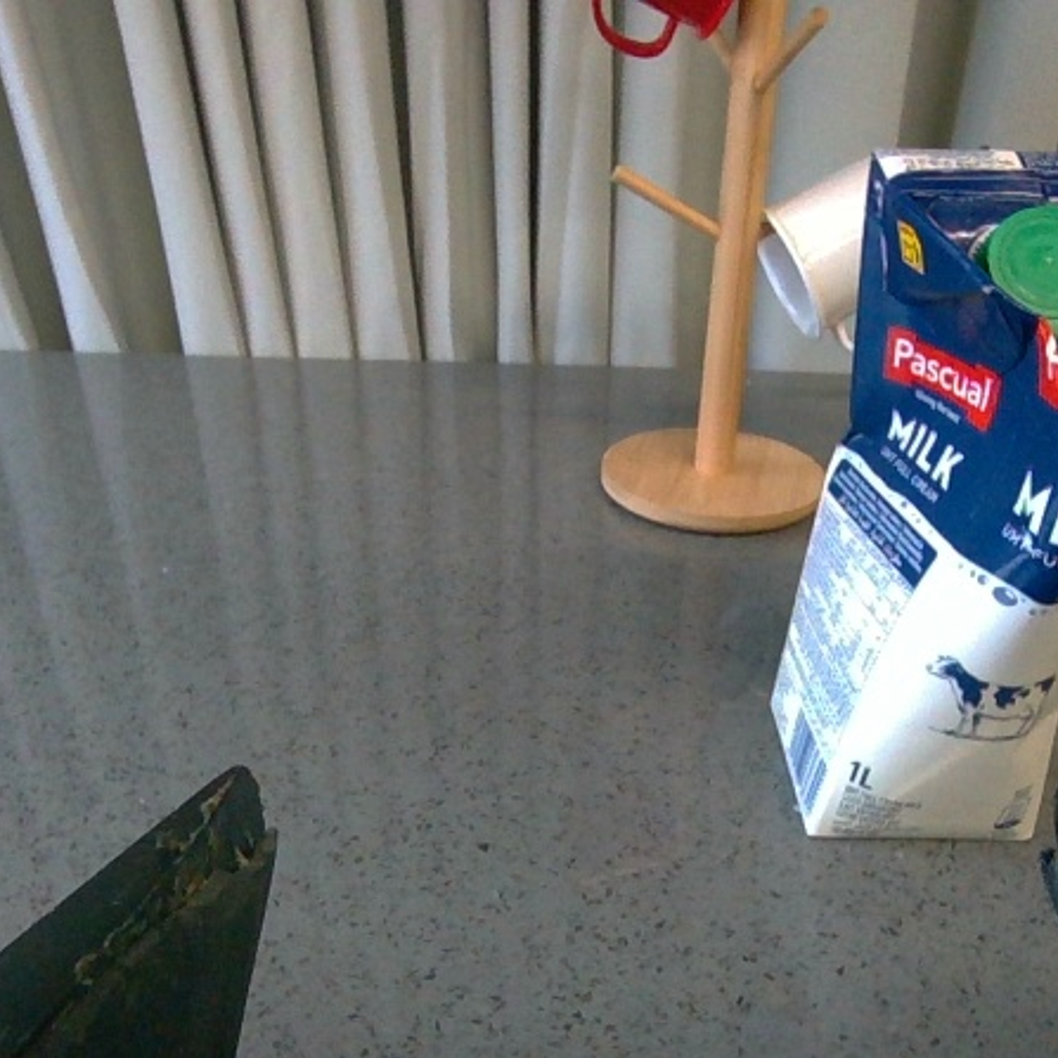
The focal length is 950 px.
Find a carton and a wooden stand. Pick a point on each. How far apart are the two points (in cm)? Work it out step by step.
Carton: pixel (919, 687), depth ≈ 25.9 cm
Wooden stand: pixel (708, 479), depth ≈ 52.2 cm
Offset in the image plane ≈ 8.7 cm
Depth offset = 52.2 − 25.9 = 26.3 cm
Straight-line distance = √(offset in the image plane² + depth offset²) = √(8.7² + 26.3²) = 27.7 cm
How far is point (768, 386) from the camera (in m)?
0.716
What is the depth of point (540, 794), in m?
0.319
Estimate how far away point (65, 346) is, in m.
0.762
